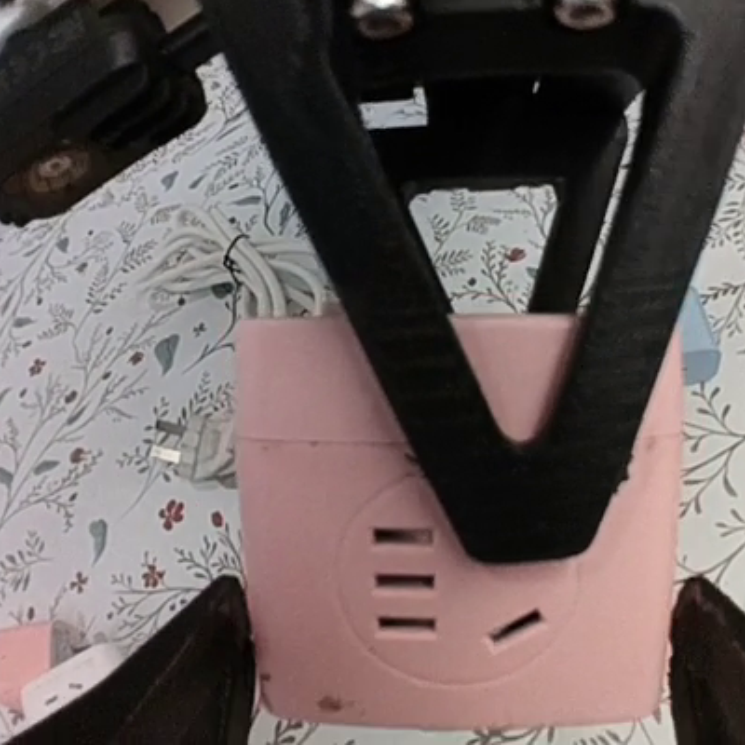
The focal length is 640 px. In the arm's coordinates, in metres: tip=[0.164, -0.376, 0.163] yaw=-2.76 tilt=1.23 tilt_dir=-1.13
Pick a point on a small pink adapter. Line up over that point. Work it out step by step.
Small pink adapter: at (382, 628)
Spot straight below the gripper: (460, 618)
Error right in the picture ≈ -0.006 m
Error up in the picture ≈ -0.007 m
Picture right, in the arm's axes = (cos(yaw), sin(yaw)) = (cos(-2.76), sin(-2.76)) = (-0.928, -0.372)
Picture up, in the arm's axes = (-sin(yaw), cos(yaw)) = (0.372, -0.928)
Move = error right × picture right + error up × picture up = -0.006 × (-0.928, -0.372) + (-0.007) × (0.372, -0.928) = (0.003, 0.009) m
Goal = tip + move = (0.164, -0.376) + (0.003, 0.009) = (0.167, -0.367) m
Distance to move = √(0.003² + 0.009²) = 0.009 m
Lined up before the move (within 0.02 m)? 0.009 < 0.02, so yes
